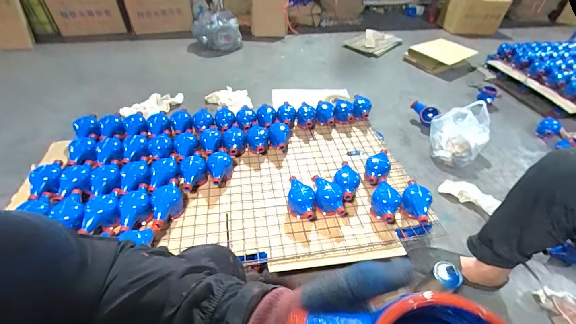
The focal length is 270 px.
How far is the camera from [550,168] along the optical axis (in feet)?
1.675

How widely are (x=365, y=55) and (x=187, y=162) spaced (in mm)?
1582

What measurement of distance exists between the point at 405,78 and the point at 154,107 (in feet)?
4.967

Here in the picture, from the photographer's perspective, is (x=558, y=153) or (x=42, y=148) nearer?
(x=558, y=153)

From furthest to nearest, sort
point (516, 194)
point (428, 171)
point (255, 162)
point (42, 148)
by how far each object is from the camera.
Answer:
point (42, 148) → point (428, 171) → point (255, 162) → point (516, 194)

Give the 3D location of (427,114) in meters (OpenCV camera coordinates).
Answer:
(0.699, -0.238, 1.366)

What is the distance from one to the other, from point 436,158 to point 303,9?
1574 millimetres

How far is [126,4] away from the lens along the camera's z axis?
80.79 inches

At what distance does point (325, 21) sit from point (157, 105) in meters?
1.605

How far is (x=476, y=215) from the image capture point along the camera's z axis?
991mm

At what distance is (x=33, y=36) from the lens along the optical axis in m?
2.002

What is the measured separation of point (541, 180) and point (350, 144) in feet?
2.117

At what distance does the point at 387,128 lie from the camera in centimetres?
136.9

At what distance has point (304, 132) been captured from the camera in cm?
118.3

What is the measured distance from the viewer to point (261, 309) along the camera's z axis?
22.7 centimetres

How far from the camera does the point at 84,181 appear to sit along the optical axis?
87.0 centimetres

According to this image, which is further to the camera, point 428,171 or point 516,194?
point 428,171

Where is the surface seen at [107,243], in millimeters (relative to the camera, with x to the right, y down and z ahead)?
(-195, 88, 295)

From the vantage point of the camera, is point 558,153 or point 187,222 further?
point 187,222

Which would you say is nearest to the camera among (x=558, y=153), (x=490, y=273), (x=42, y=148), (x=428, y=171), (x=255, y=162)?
(x=558, y=153)

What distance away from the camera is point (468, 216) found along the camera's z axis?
0.983m

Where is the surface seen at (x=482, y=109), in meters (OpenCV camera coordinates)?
(0.841, -0.227, 1.179)

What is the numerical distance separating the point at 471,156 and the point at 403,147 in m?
0.277
